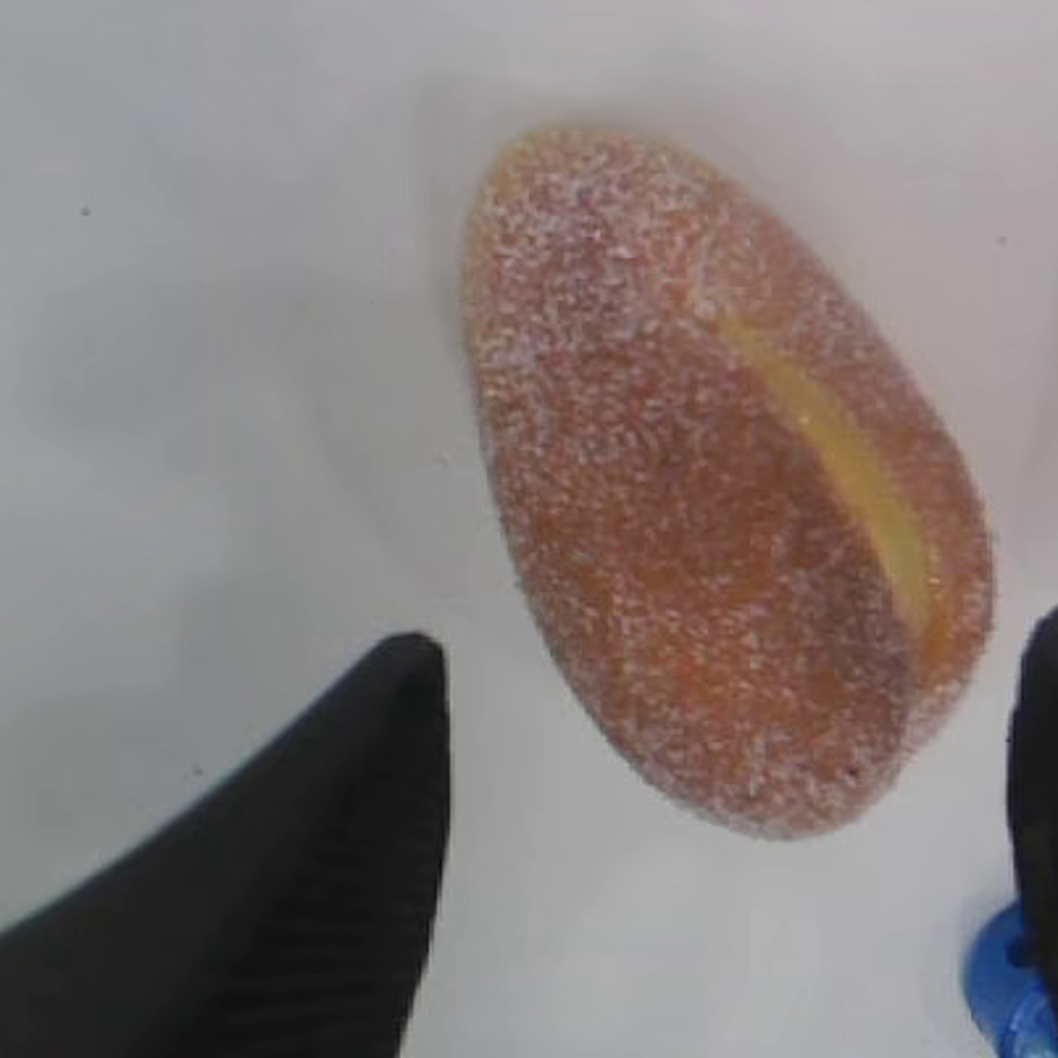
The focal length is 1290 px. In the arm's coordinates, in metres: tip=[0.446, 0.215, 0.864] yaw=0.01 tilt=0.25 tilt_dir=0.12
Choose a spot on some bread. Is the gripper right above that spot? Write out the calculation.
Bread: pixel (740, 506)
Where the gripper would land: (655, 549)
Gap right in the picture ≈ 0.010 m
Gap up in the picture ≈ 0.005 m
Picture right, in the arm's axes = (cos(yaw), sin(yaw)) = (cos(0.01), sin(0.01)) = (1.000, 0.010)
Picture up, in the arm's axes = (-sin(yaw), cos(yaw)) = (-0.010, 1.000)
Move = gap right * picture right + gap up * picture up = 0.010 * (1.000, 0.010) + 0.005 * (-0.010, 1.000) = (0.010, 0.005) m
New position = tip + move = (0.446, 0.215) + (0.010, 0.005) = (0.456, 0.220) m
Length of the move = sqrt(0.010^2 + 0.005^2) = 0.011 m
Lined up (within 0.02 m)? 0.011 < 0.02, so yes
